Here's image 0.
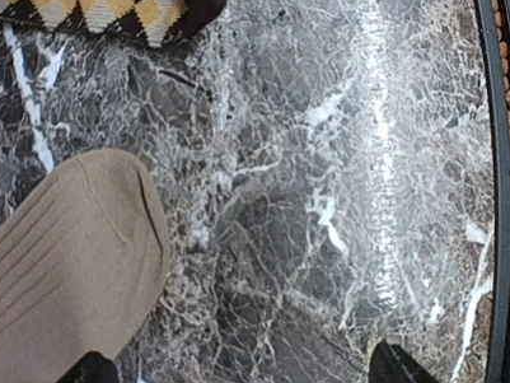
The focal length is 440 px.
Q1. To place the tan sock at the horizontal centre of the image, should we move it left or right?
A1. right

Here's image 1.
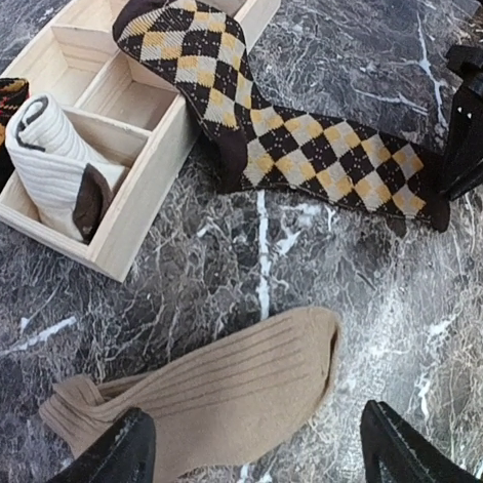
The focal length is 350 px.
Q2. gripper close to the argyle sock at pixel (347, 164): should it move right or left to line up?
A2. right

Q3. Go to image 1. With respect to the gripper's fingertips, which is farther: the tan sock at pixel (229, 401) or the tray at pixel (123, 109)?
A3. tray

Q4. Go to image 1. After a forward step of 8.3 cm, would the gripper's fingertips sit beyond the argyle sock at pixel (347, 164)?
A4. no

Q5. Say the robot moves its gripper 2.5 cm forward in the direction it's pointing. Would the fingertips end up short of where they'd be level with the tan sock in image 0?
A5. yes

